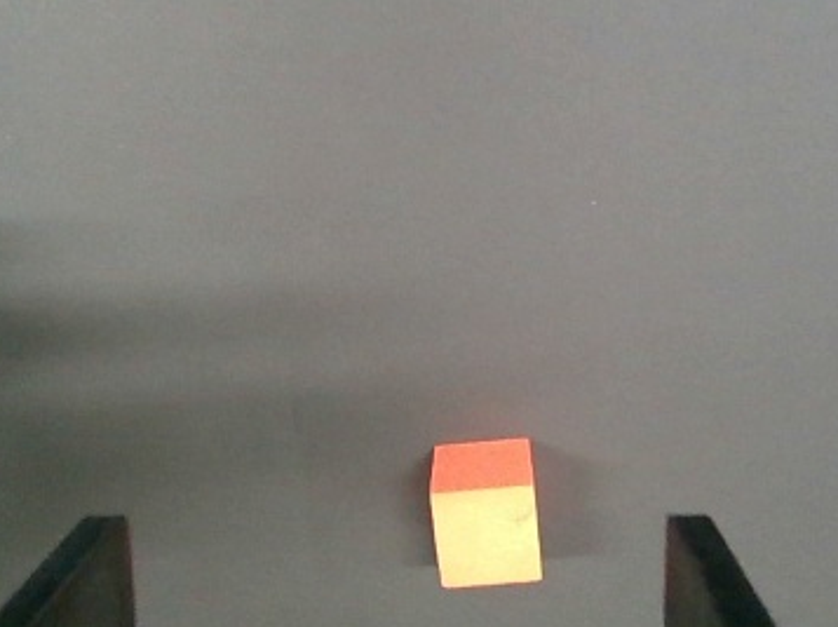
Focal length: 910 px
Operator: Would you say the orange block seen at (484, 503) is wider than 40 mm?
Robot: yep
